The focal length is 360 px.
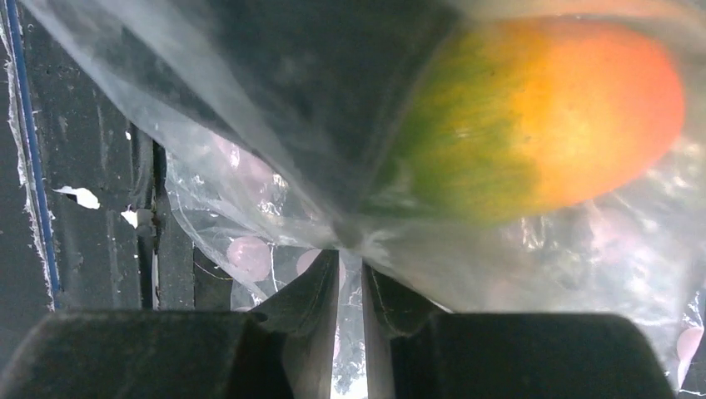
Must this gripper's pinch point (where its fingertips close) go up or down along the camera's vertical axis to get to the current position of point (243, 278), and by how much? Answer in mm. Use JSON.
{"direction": "down", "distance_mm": 22}

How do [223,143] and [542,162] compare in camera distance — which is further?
[223,143]

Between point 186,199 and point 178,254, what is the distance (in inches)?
1.44

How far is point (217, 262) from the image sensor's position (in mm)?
199

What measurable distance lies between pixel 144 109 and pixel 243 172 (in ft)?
0.202

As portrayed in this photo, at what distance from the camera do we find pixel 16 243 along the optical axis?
224mm

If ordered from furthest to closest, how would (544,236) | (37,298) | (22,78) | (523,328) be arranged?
1. (37,298)
2. (22,78)
3. (544,236)
4. (523,328)

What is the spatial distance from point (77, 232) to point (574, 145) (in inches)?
10.25

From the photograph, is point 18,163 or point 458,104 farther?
point 18,163

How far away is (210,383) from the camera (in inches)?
1.18

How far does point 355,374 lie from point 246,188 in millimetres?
117

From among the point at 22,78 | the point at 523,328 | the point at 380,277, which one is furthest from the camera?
the point at 22,78

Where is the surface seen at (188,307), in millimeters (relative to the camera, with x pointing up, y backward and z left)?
(-63, -217, 100)

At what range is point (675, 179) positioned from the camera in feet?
0.458

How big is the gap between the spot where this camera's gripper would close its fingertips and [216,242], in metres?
0.085

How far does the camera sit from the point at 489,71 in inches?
4.34

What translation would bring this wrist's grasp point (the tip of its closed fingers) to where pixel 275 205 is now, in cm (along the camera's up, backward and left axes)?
(1.8, -2.2, 3.5)

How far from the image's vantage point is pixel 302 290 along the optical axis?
0.093m

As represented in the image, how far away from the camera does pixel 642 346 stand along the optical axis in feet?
0.105

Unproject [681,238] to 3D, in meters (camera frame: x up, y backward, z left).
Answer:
(-0.015, -0.145, -0.133)

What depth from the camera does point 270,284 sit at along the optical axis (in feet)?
0.632

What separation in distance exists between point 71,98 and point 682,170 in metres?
0.283

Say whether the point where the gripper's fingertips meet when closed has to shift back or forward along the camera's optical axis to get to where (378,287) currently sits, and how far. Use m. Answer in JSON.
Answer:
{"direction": "back", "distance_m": 0.054}

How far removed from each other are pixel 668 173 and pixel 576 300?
0.064m

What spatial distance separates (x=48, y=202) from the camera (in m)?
0.211

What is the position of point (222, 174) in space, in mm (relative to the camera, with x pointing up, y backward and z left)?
(14, -178, 65)

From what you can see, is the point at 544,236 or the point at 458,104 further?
the point at 544,236
